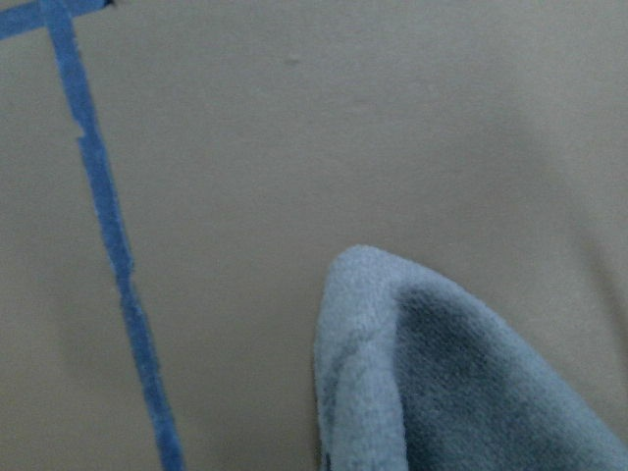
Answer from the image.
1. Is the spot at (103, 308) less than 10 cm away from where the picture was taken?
No
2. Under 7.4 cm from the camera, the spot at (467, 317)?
No
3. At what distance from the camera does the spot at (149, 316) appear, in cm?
17.2 cm
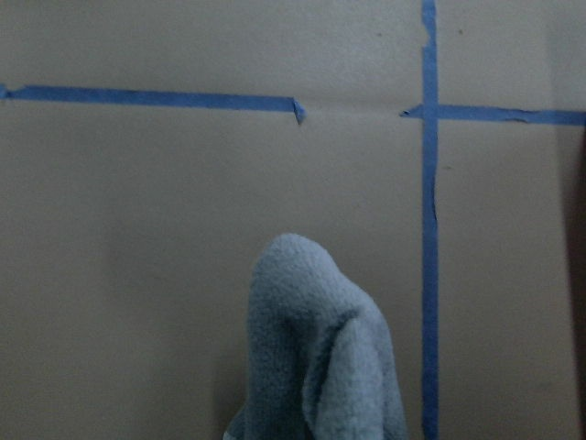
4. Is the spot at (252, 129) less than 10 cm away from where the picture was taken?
No
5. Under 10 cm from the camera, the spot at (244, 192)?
No
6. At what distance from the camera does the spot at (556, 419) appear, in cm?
24.9 cm
